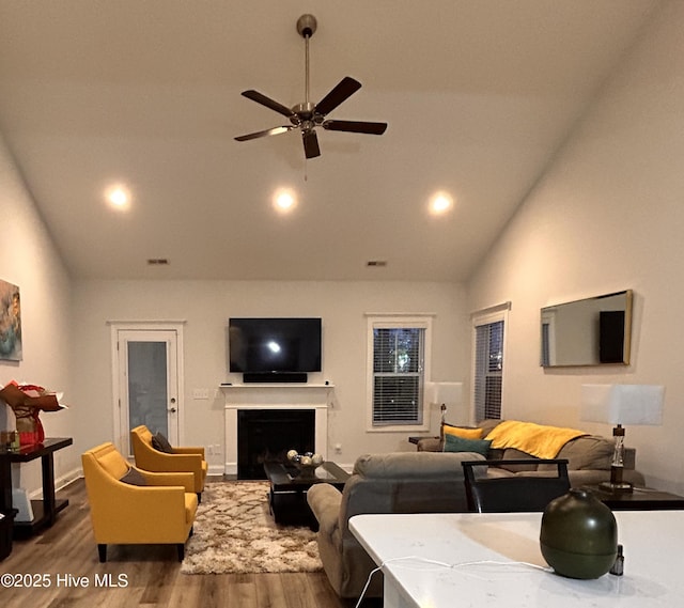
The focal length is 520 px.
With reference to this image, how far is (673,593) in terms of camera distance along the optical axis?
126 centimetres

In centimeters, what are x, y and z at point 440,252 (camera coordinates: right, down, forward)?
(133, -69, 695)

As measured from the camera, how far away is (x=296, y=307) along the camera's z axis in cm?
739

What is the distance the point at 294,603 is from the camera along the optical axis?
331 centimetres

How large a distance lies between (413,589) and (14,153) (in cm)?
569

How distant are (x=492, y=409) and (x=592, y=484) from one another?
3152 mm

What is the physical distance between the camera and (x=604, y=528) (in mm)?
1313

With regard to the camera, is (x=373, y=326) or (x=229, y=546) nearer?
(x=229, y=546)

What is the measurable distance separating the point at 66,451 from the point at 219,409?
1.95 metres

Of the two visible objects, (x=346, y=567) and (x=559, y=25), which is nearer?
(x=346, y=567)

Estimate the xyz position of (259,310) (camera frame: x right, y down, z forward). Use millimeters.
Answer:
(-1173, 91, 7344)

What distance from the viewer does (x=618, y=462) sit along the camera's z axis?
3.46 meters

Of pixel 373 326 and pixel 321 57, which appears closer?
pixel 321 57

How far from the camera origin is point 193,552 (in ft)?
13.4

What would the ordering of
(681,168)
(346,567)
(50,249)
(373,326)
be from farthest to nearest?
(373,326)
(50,249)
(681,168)
(346,567)

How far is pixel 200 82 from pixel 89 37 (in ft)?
3.00

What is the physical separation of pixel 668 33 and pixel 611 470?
3249mm

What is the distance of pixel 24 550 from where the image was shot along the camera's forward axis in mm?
4164

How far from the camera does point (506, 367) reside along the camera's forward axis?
6.36 m

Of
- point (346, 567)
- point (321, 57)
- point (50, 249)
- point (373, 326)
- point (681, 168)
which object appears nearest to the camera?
point (346, 567)

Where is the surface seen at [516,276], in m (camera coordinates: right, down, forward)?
(2.08, -0.33, 6.18)

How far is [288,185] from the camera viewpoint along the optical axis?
18.9ft

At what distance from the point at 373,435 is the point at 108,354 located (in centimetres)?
386
